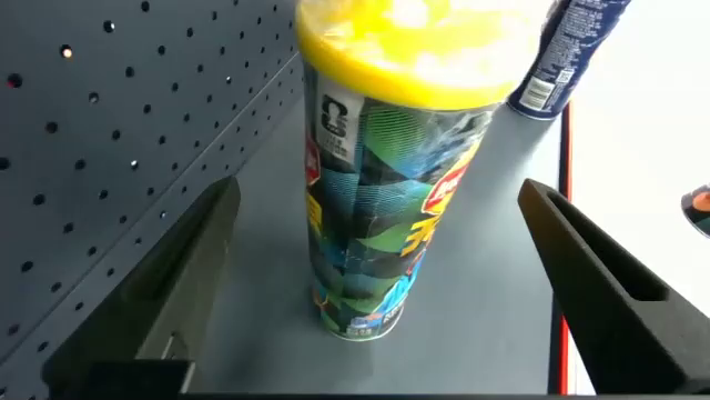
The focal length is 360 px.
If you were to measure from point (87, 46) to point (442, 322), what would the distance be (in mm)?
274

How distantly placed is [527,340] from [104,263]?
293 millimetres

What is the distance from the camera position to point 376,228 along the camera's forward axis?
0.438ft

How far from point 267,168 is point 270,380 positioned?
19.2 centimetres

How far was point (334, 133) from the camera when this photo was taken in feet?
0.34

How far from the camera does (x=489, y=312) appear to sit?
270 millimetres

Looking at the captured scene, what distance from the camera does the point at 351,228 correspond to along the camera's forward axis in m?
0.14

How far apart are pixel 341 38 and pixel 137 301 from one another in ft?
0.24

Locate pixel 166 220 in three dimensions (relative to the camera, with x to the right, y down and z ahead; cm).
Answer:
(-14.4, 1.2, 27.9)

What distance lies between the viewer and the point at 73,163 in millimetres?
200

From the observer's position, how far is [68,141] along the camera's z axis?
0.19 metres

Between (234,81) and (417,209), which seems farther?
(234,81)

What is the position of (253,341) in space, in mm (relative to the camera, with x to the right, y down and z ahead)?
(-70, 94, 252)

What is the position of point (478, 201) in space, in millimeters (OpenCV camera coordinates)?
(114, -3, 336)

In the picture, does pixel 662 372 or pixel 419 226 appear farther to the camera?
pixel 419 226

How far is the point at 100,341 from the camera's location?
0.223 ft

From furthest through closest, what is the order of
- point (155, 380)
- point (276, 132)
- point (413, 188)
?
point (276, 132) > point (413, 188) > point (155, 380)

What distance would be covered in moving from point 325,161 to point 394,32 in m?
0.04

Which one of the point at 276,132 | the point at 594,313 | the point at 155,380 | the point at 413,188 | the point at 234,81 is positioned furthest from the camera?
the point at 276,132

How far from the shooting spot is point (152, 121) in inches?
9.52

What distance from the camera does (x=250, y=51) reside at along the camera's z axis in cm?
31.7

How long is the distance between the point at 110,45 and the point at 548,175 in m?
0.37

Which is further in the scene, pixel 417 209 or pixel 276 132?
pixel 276 132
